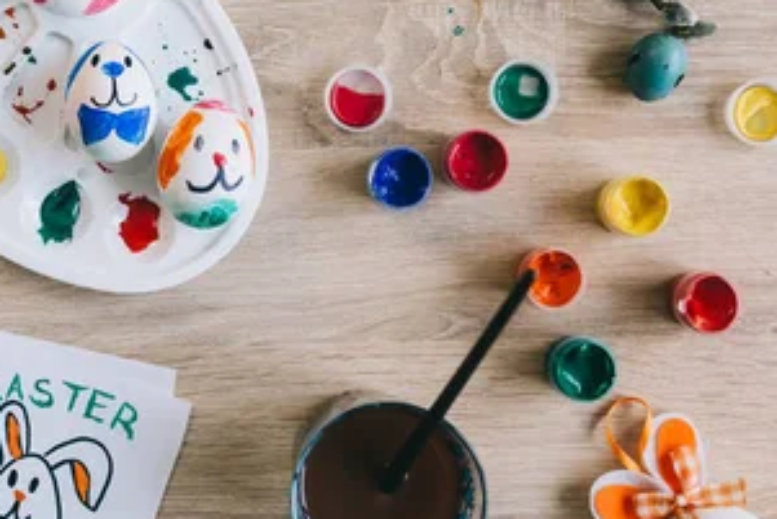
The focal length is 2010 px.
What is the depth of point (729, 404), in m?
0.900
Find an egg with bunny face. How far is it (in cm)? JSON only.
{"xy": [207, 166], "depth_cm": 84.2}
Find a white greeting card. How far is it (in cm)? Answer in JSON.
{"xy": [29, 509], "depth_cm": 90.0}
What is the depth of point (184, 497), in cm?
90.1
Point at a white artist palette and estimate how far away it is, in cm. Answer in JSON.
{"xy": [24, 120], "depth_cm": 89.5}
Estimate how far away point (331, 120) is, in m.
0.895
